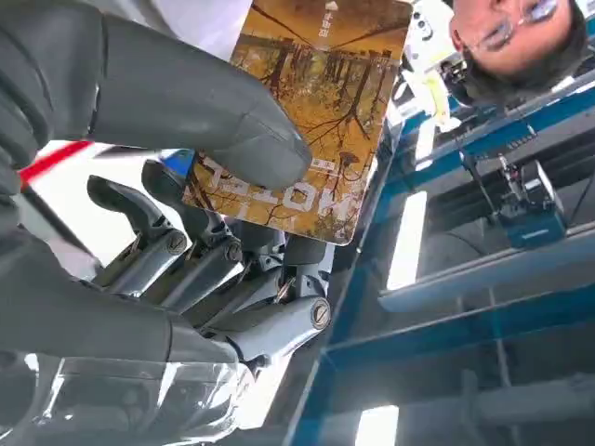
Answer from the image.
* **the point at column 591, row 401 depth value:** 1.63m
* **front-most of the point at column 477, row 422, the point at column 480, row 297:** the point at column 477, row 422
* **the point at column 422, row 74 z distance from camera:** 1.86m
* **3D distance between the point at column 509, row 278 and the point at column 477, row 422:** 0.82m
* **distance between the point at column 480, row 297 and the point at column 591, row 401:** 0.84m
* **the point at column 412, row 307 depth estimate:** 2.60m
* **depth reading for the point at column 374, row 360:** 2.43m
